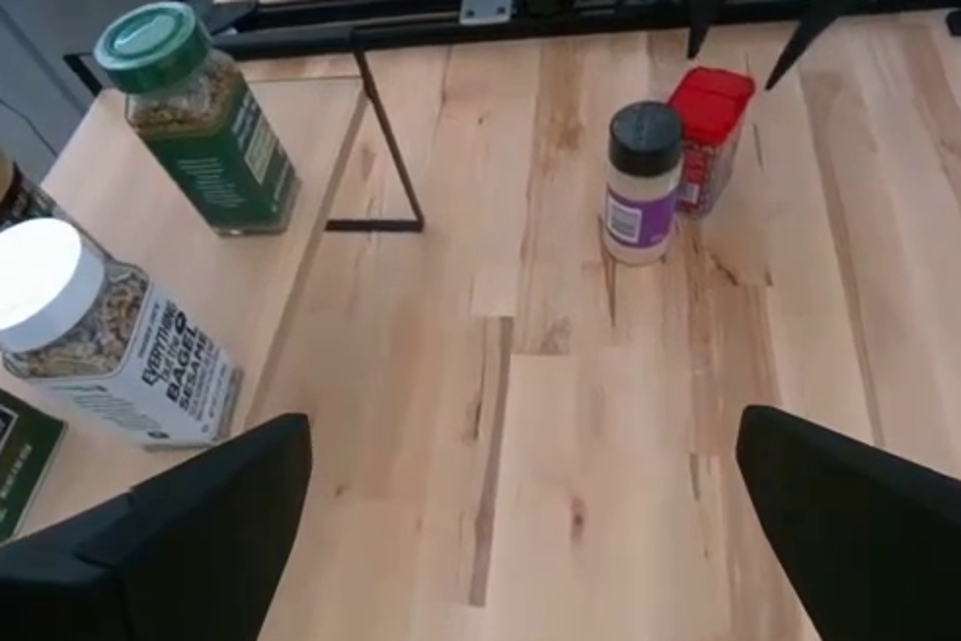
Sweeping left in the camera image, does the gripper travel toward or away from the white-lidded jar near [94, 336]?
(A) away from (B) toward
B
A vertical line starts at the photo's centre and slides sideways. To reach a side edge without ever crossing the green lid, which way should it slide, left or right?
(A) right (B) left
A
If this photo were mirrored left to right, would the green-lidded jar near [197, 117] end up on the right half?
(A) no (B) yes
B
